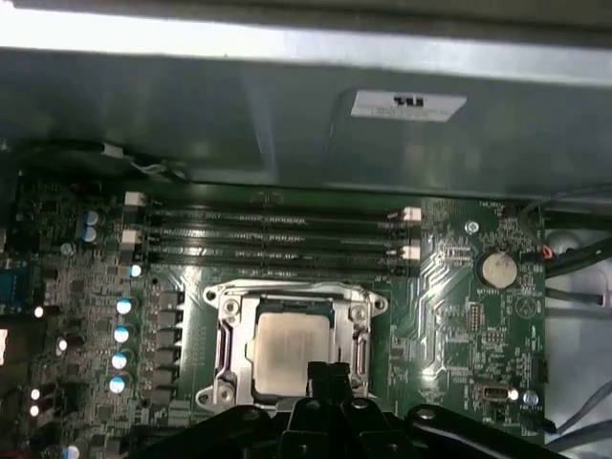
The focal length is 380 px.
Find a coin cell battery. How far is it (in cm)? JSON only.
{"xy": [497, 271], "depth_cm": 21.0}
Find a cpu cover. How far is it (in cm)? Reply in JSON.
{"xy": [359, 320], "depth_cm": 20.6}
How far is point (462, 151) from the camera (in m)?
0.145
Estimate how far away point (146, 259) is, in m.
0.205
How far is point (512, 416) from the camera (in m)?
0.210
